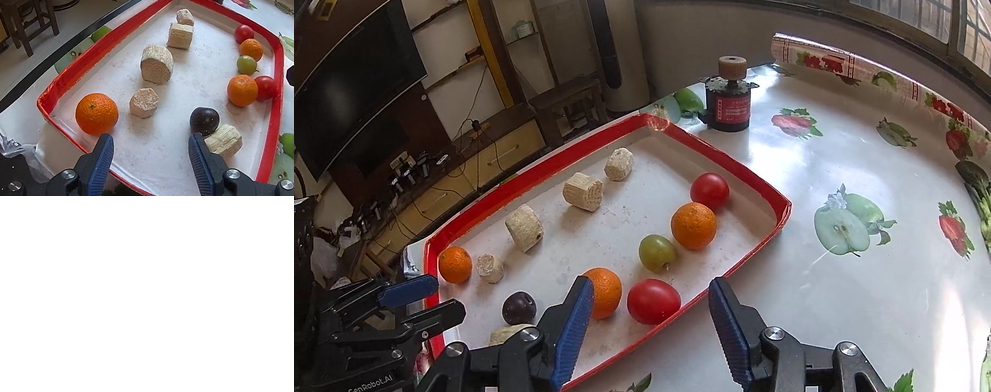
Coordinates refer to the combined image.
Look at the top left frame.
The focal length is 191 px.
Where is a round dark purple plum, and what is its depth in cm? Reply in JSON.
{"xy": [204, 122], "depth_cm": 15.9}
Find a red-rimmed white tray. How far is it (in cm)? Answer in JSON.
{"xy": [276, 70], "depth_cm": 23.2}
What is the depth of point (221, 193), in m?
0.069
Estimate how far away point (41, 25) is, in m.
1.423
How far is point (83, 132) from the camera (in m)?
0.163
